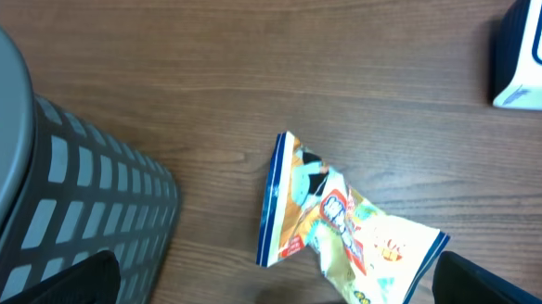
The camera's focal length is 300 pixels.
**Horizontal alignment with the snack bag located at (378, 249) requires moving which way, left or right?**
right

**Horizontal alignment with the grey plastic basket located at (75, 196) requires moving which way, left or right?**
left

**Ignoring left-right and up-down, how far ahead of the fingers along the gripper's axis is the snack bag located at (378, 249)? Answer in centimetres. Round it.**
17

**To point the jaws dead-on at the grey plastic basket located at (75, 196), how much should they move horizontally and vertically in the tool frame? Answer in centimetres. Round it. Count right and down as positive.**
[-12, 3]

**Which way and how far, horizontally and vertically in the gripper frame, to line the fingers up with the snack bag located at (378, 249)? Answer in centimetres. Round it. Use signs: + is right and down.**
[11, 15]

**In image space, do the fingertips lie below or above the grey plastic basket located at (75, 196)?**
below

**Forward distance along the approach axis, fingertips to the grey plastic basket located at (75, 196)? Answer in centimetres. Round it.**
9

